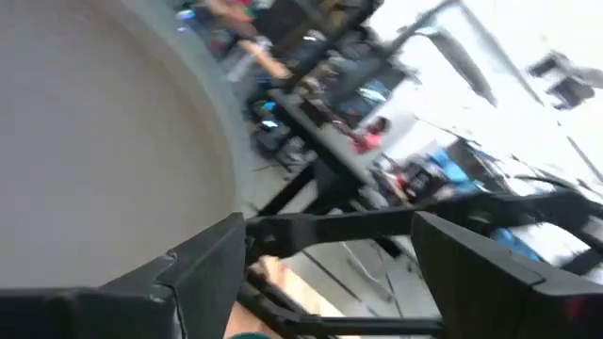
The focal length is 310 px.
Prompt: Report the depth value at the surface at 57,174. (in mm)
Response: 165

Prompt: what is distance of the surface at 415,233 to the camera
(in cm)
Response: 10.6

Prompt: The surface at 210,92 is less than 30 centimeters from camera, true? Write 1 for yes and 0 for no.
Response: 1

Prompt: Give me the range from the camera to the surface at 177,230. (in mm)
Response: 190

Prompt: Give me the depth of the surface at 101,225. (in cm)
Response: 17.9

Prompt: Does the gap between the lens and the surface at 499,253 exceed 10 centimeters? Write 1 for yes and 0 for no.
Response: 0

